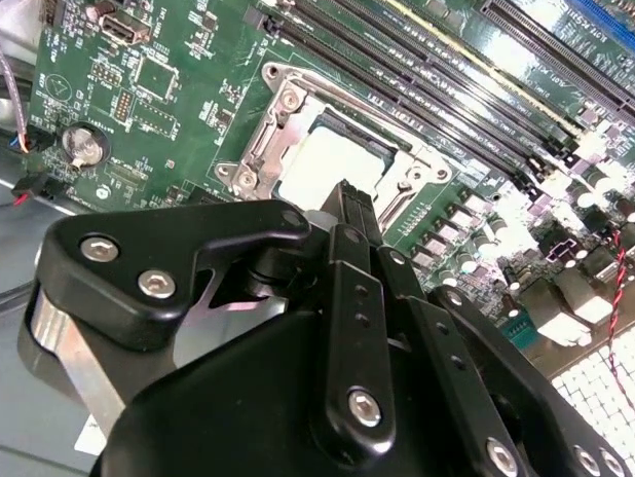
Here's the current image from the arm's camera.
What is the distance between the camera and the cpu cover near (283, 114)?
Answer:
185 millimeters
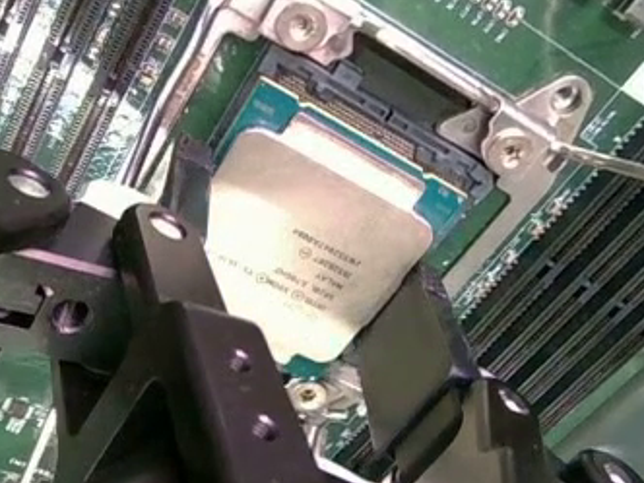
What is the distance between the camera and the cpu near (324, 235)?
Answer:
148 millimeters
